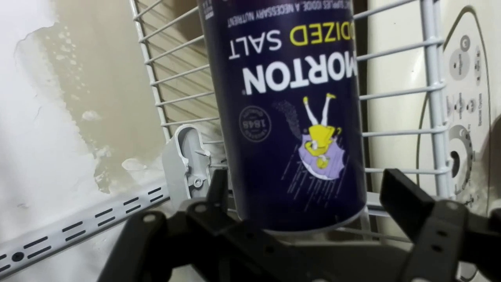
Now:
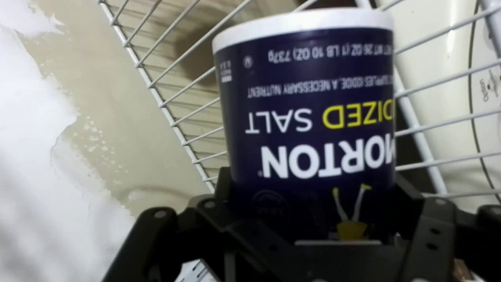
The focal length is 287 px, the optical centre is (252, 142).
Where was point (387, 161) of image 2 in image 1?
moved
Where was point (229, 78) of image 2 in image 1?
moved
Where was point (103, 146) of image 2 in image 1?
[72, 59]
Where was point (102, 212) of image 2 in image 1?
[51, 120]
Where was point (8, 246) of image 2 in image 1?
out of view
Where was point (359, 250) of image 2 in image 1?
on the gripper
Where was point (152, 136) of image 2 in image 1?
[124, 68]
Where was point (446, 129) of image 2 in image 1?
[394, 138]
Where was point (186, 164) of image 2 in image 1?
[150, 107]
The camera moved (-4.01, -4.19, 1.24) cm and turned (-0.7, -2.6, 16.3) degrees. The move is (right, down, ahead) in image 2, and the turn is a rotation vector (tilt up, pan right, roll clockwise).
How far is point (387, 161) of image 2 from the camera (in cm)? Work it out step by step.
In image 1: it moved, so can't triangulate
Depth ≈ 12.2 cm
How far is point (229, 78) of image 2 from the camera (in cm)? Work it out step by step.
In image 1: it moved, so can't triangulate
Depth ≈ 11.9 cm
